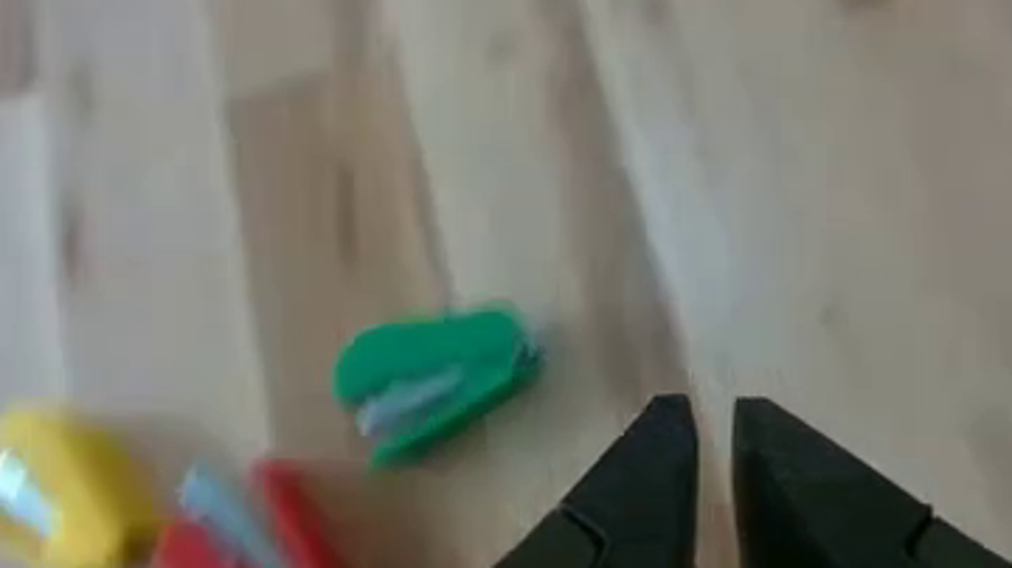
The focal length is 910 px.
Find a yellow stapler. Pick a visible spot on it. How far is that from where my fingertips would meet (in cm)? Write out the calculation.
Where the fingertips would meet: pixel (714, 458), depth ≈ 11.0 cm
Yellow stapler: pixel (66, 510), depth ≈ 17.5 cm
Forward = object depth − fingertip depth = 17.5 − 11.0 = 6.5 cm
Right of the fingertips ≈ -11.9 cm
Down from the fingertips ≈ 2.2 cm
Distance = √(forward² + right² + down²) = √(6.5² + (-11.9)² + 2.2²) = 13.7 cm
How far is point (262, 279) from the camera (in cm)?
20.1
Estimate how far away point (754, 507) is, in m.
0.09
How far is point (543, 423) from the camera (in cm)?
18.7
